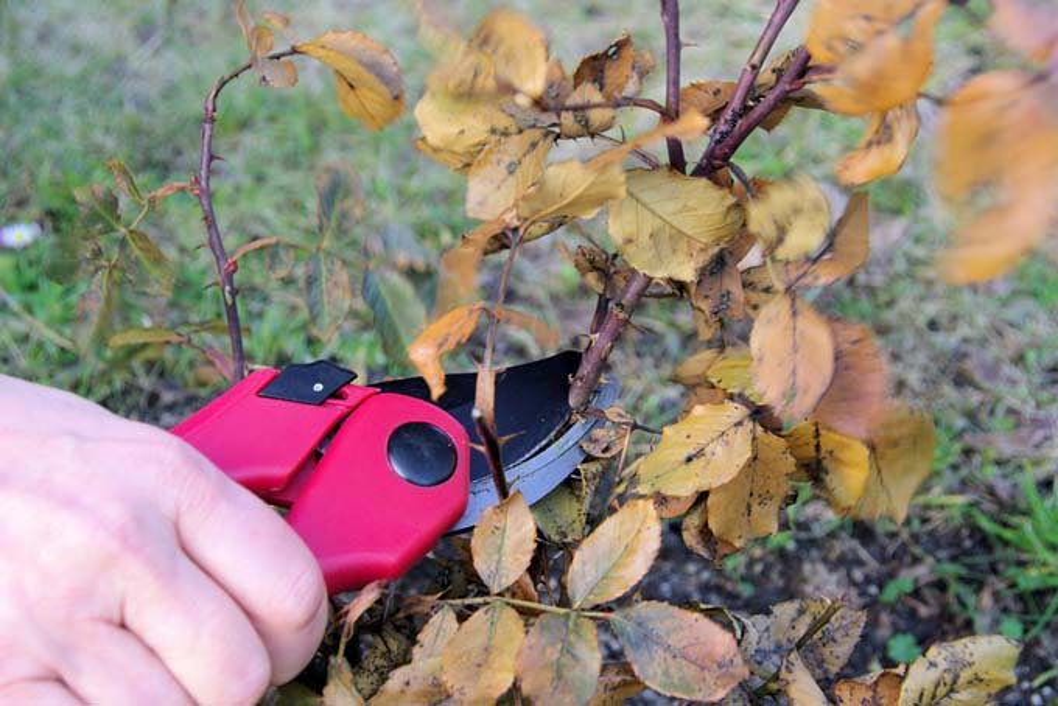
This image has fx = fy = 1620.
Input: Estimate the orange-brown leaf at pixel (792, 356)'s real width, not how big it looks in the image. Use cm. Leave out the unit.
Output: 1.9
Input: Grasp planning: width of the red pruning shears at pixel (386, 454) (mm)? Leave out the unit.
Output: 57
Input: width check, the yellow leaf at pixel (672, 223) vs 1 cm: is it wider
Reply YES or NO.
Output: YES.
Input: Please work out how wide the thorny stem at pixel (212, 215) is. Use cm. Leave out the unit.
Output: 0.4
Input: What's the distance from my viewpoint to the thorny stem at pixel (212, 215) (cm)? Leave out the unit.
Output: 51.3
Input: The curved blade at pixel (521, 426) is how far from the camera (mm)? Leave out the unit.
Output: 505
